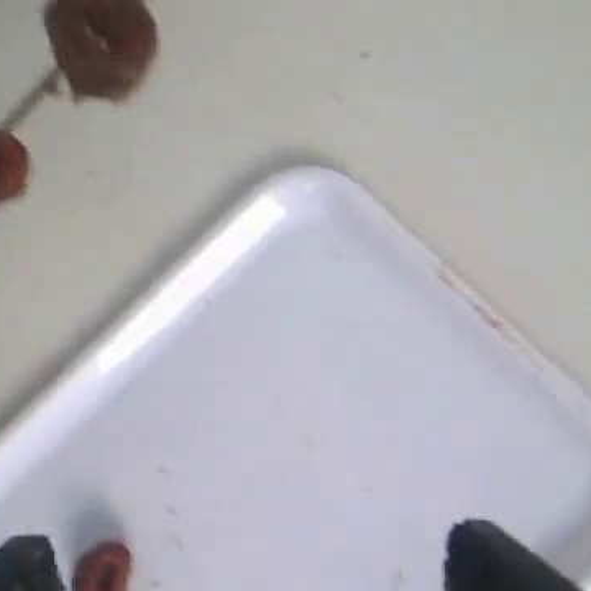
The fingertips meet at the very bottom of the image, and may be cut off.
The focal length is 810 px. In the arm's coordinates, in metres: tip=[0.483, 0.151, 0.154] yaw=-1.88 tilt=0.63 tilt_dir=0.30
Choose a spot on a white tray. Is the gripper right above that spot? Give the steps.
White tray: at (286, 422)
Spot straight below the gripper: (425, 529)
Error right in the picture ≈ -0.051 m
Error up in the picture ≈ 0.037 m
Picture right, in the arm's axes = (cos(yaw), sin(yaw)) = (cos(-1.88), sin(-1.88)) = (-0.304, -0.953)
Picture up, in the arm's axes = (-sin(yaw), cos(yaw)) = (0.953, -0.304)
Move = error right × picture right + error up × picture up = -0.051 × (-0.304, -0.953) + 0.037 × (0.953, -0.304) = (0.051, 0.037) m
Goal = tip + move = (0.483, 0.151) + (0.051, 0.037) = (0.534, 0.188) m
Distance to move = √(0.051² + 0.037²) = 0.063 m
Lined up (within 0.02 m)? 0.063 ≥ 0.02, so no
